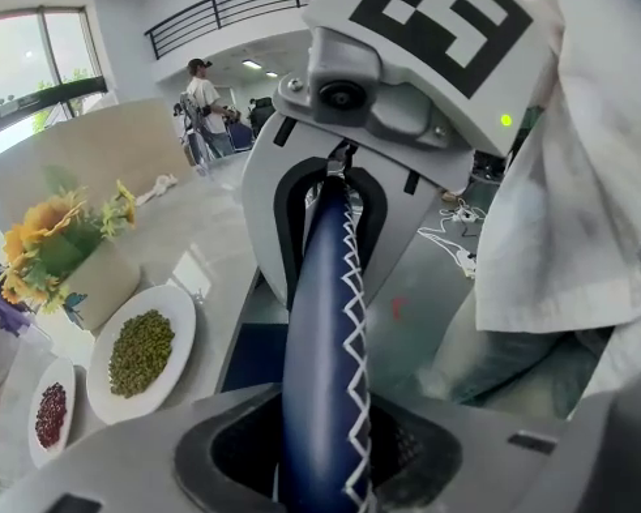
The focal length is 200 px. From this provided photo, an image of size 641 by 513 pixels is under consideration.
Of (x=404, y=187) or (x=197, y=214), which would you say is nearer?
(x=404, y=187)

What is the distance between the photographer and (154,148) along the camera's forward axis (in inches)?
30.67

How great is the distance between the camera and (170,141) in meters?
0.89

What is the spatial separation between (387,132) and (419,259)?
129.7 cm

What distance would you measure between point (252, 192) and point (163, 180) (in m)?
0.74

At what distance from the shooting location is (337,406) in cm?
5.6

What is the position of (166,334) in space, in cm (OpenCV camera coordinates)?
(-14.1, 6.8, 14.1)

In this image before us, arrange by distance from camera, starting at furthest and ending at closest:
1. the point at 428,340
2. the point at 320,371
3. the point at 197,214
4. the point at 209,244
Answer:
the point at 428,340 → the point at 197,214 → the point at 209,244 → the point at 320,371

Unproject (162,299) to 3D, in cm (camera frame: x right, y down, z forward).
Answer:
(-17.2, 4.2, 17.5)

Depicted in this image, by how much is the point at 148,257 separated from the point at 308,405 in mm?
349

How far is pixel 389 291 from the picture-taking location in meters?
1.06

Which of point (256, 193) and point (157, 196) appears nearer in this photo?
point (256, 193)

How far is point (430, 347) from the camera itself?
79.4cm

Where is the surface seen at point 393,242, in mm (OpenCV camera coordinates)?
(40, -8, 105)

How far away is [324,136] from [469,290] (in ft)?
4.18

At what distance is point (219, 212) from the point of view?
0.34 metres

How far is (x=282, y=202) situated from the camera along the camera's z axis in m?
0.10

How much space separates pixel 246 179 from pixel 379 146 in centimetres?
6.8

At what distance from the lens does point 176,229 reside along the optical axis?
1.041 feet

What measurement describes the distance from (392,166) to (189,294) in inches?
8.72

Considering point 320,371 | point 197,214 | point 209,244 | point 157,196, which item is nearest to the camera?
point 320,371

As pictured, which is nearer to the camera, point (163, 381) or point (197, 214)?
point (163, 381)

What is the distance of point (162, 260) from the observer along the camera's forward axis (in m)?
0.25
